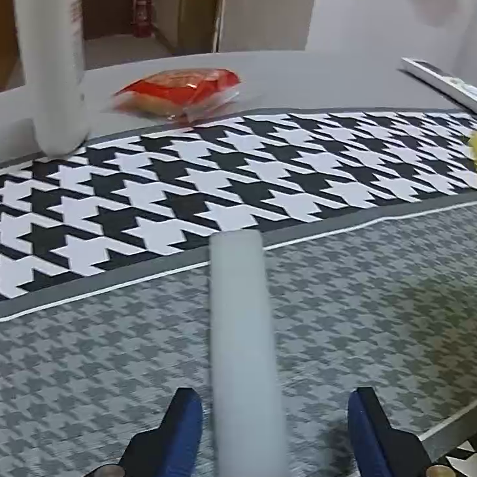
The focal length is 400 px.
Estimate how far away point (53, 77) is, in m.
0.177
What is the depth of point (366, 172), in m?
0.240
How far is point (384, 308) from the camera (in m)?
0.170
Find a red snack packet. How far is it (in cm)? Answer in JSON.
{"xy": [180, 91], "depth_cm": 24.4}
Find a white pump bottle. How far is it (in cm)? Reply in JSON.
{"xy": [52, 35], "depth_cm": 15.9}
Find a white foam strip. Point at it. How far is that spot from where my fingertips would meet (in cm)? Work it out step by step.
Where the fingertips would meet: at (272, 398), depth ≈ 13.1 cm
White foam strip: at (245, 362), depth ≈ 13.7 cm
Ahead = object depth - fingertip depth = 13.7 - 13.1 = 0.6 cm
Right of the fingertips ≈ -1.0 cm
Down from the fingertips ≈ -1.1 cm
Total distance = √(ahead² + right² + down²) = √(0.6² + (-1.0)² + (-1.1)²) = 1.6 cm
